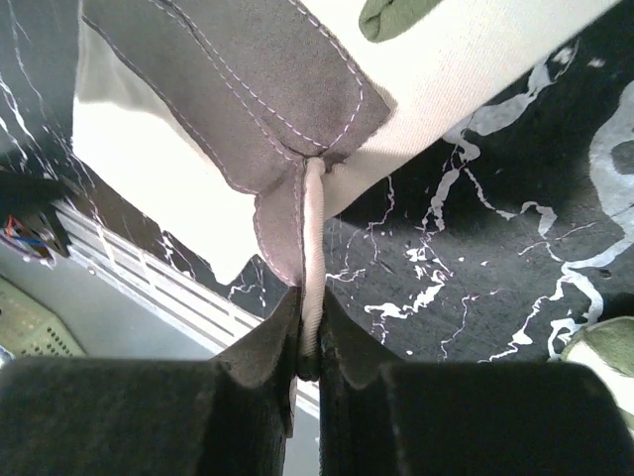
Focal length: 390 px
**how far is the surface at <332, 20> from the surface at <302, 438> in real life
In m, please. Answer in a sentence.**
The distance of the surface at <302, 438> from the surface at <332, 20> is about 0.361 m.

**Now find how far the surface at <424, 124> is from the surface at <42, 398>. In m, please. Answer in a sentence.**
The vector from the surface at <42, 398> to the surface at <424, 124> has a length of 0.114 m.

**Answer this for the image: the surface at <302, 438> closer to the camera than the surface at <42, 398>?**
no

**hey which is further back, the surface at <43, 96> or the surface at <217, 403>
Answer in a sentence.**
Of the pair the surface at <43, 96> and the surface at <217, 403>, the one farther out is the surface at <43, 96>.

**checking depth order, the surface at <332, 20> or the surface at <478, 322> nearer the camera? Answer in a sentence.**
Of the surface at <478, 322> and the surface at <332, 20>, the one nearer the lens is the surface at <332, 20>.

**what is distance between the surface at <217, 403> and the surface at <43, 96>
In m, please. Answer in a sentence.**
Measured in 3D, the distance from the surface at <217, 403> to the surface at <43, 96> is 0.278 m.

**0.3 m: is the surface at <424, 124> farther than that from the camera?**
no

